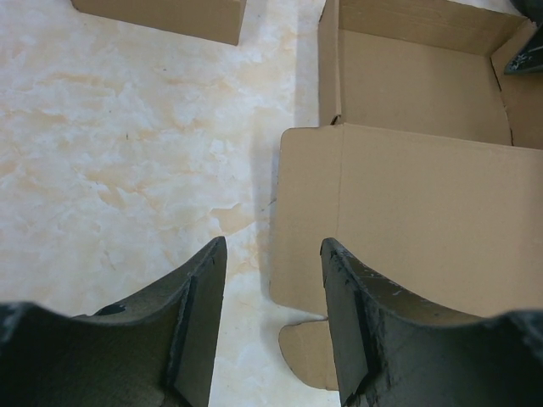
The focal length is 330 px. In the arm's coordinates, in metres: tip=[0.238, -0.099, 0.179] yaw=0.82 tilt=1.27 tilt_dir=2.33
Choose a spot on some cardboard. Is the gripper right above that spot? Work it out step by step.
Cardboard: at (214, 20)
Spot straight below the gripper: (247, 294)
Gap right in the picture ≈ -0.052 m
Gap up in the picture ≈ 0.287 m
Picture right, in the arm's axes = (cos(yaw), sin(yaw)) = (cos(0.82), sin(0.82)) = (0.682, 0.731)
Picture up, in the arm's axes = (-sin(yaw), cos(yaw)) = (-0.731, 0.682)
Move = gap right * picture right + gap up * picture up = -0.052 * (0.682, 0.731) + 0.287 * (-0.731, 0.682) = (-0.245, 0.158) m
Target = tip + move = (0.238, -0.099) + (-0.245, 0.158) = (-0.007, 0.059) m
Distance to move = sqrt((-0.245)^2 + 0.158^2) = 0.292 m
Lined up (within 0.02 m)? 0.292 >= 0.02, so no
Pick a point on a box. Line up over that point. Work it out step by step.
Box: at (419, 169)
Spot straight below the gripper: (247, 294)
Gap right in the picture ≈ 0.163 m
Gap up in the picture ≈ 0.120 m
Picture right, in the arm's axes = (cos(yaw), sin(yaw)) = (cos(0.82), sin(0.82)) = (0.682, 0.731)
Picture up, in the arm's axes = (-sin(yaw), cos(yaw)) = (-0.731, 0.682)
Move = gap right * picture right + gap up * picture up = 0.163 * (0.682, 0.731) + 0.120 * (-0.731, 0.682) = (0.023, 0.201) m
Target = tip + move = (0.238, -0.099) + (0.023, 0.201) = (0.261, 0.102) m
Distance to move = sqrt(0.023^2 + 0.201^2) = 0.202 m
Lined up to begin with (within 0.02 m)? 0.202 >= 0.02, so no
